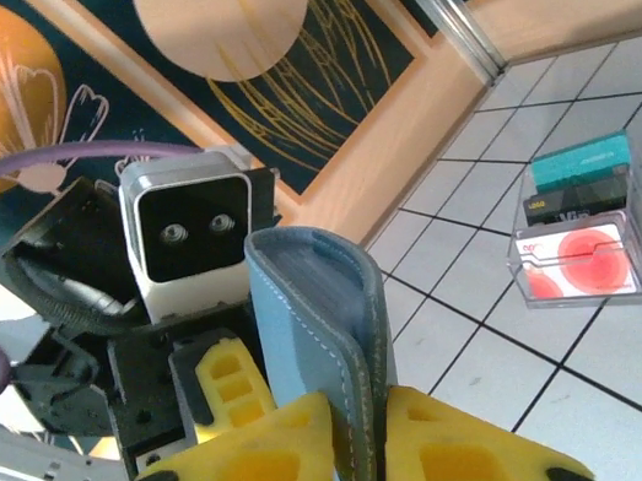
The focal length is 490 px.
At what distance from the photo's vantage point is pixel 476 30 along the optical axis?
0.802m

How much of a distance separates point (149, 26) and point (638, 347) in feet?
2.283

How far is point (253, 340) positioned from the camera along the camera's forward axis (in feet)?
0.647

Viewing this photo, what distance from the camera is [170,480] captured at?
0.206 ft

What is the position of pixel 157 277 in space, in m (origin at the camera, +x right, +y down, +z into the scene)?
(-0.061, 0.014, 0.184)

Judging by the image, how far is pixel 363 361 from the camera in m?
0.079

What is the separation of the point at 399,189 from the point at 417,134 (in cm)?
10.1

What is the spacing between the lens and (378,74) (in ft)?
2.620

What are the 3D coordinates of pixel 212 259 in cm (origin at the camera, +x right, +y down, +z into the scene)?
(-4.2, 0.8, 19.4)

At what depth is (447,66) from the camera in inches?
32.86

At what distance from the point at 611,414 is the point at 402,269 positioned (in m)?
0.339

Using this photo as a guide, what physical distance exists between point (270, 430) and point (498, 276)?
1.468 feet

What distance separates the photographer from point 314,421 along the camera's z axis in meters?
0.078

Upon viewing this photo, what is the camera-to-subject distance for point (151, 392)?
18.9 centimetres

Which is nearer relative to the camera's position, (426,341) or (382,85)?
(426,341)

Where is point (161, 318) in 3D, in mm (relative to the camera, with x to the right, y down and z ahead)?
(-64, 32, 200)

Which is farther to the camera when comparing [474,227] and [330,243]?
[474,227]

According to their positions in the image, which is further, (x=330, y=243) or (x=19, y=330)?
(x=19, y=330)

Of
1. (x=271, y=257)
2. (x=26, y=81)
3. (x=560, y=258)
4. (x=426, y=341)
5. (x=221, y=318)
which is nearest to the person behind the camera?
(x=271, y=257)

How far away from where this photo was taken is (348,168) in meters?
0.808

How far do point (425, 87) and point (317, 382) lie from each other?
810mm

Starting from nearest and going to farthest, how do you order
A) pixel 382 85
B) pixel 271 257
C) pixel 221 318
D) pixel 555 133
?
pixel 271 257, pixel 221 318, pixel 555 133, pixel 382 85

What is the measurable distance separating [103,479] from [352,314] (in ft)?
1.460
